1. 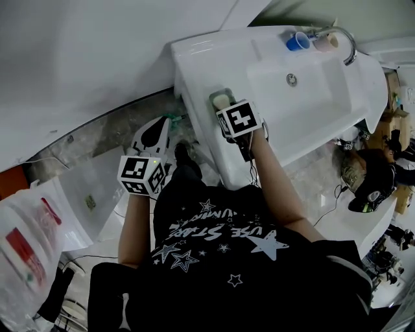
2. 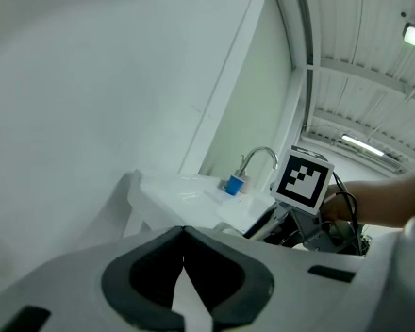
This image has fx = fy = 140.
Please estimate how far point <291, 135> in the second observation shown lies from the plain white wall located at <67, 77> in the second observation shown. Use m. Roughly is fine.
About 3.22 m, straight-line.
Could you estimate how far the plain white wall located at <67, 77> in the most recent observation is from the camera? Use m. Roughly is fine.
Around 0.13 m.
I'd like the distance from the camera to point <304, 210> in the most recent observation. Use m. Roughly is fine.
Estimated at 0.16 m.
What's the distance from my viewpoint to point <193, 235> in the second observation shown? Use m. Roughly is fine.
Roughly 0.09 m.
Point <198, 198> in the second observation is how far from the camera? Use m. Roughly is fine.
Estimated at 0.44 m.
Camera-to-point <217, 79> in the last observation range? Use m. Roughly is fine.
Estimated at 0.39 m.
